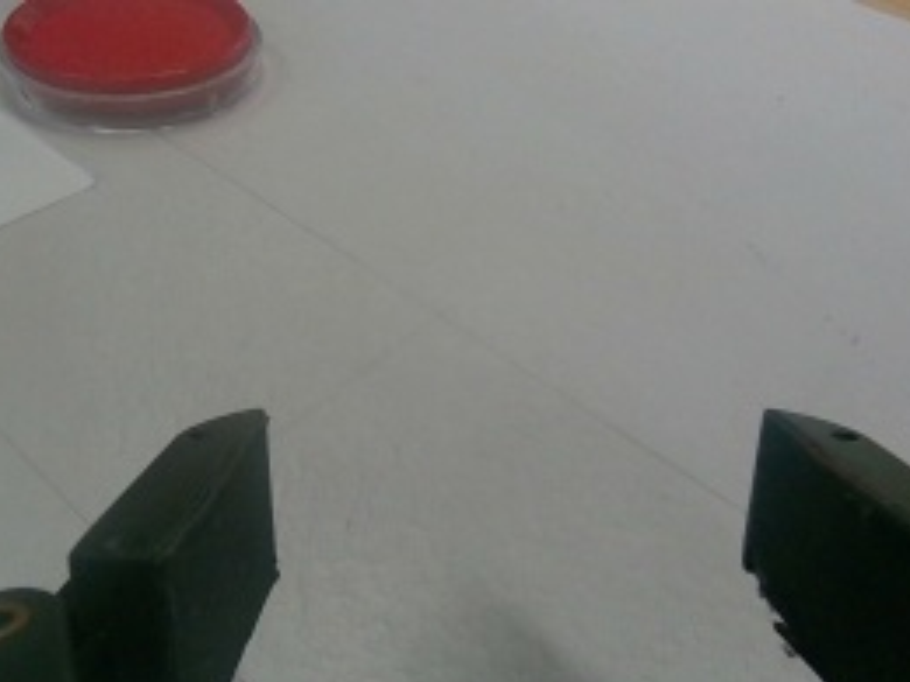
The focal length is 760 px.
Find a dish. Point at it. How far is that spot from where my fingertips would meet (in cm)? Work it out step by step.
Where the fingertips would meet: at (503, 477), depth: about 11.2 cm
Dish: at (127, 50), depth: about 23.1 cm
Forward = object depth - fingertip depth = 23.1 - 11.2 = 11.9 cm
Right of the fingertips: about -10.5 cm
Down from the fingertips: about -12.2 cm
Straight-line distance = sqrt(forward^2 + right^2 + down^2) = sqrt(11.9^2 + (-10.5)^2 + (-12.2)^2) = 20.0 cm
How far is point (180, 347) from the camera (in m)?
0.173
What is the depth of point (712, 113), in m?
0.264
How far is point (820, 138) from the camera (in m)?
0.260
